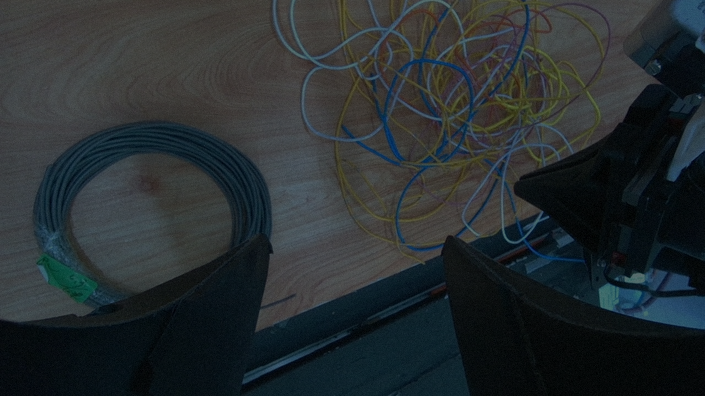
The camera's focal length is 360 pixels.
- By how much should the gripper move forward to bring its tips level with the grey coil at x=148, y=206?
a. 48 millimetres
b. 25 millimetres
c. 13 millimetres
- a
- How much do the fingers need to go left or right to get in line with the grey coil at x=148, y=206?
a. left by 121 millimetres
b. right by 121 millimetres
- a
